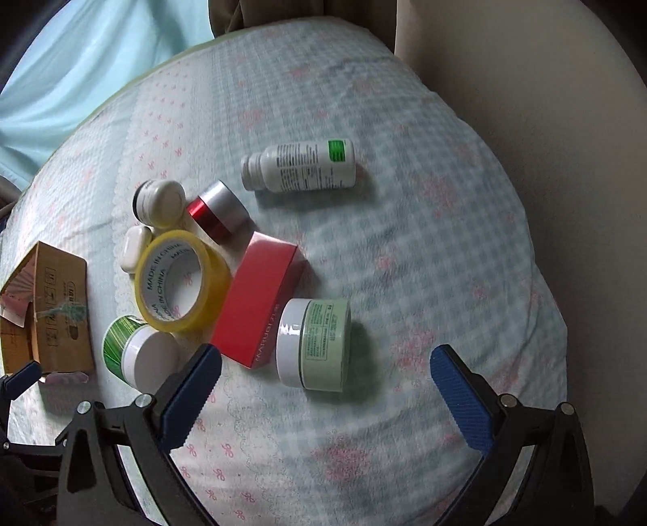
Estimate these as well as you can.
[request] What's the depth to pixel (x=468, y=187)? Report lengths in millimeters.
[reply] It's about 230 millimeters away.
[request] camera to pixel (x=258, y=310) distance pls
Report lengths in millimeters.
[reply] I'd say 183 millimeters.
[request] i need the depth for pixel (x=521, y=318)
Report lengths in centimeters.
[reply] The depth is 19.5 centimeters.
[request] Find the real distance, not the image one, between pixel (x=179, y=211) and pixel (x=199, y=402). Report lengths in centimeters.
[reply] 22.7 centimeters or so.
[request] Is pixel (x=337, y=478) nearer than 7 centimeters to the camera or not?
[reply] no
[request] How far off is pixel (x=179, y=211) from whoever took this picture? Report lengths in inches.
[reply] Its depth is about 9.3 inches.
